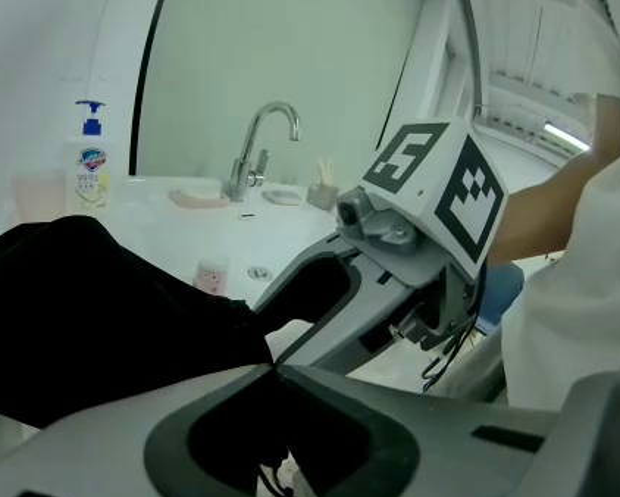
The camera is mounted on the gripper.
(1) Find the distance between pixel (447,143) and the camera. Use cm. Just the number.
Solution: 10.3
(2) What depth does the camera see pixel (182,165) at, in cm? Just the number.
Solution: 58.5
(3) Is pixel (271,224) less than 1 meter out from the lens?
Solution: Yep.
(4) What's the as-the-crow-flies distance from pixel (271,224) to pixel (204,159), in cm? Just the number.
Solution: 31.0
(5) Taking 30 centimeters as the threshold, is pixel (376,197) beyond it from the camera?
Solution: Nope.
